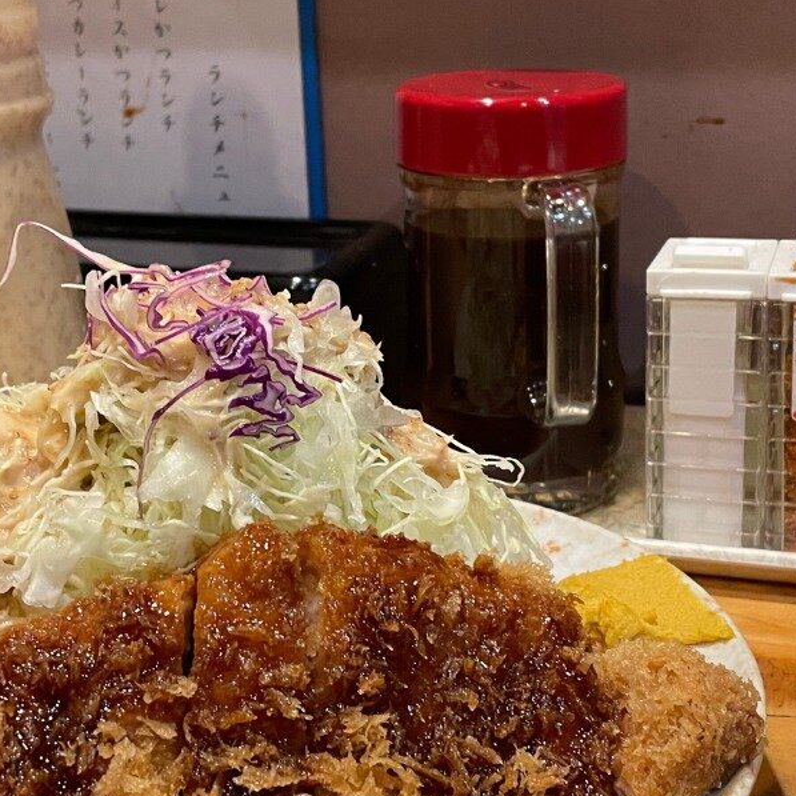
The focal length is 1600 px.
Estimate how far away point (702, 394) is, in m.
0.498
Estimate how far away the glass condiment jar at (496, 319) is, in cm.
53.0
